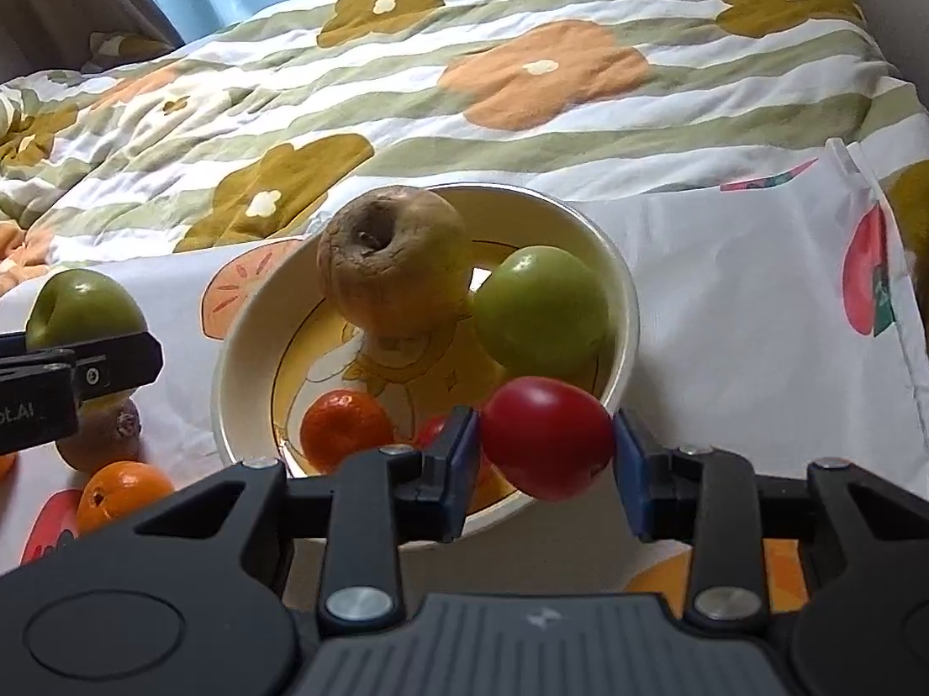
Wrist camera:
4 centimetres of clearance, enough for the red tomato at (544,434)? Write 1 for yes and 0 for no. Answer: 1
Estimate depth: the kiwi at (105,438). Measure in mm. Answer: That's 267 millimetres.
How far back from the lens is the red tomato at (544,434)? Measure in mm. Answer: I'd say 131 millimetres.
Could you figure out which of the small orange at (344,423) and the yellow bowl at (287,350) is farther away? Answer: The yellow bowl is deeper.
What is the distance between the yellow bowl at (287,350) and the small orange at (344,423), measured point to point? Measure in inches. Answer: Best guess: 3.6 inches.
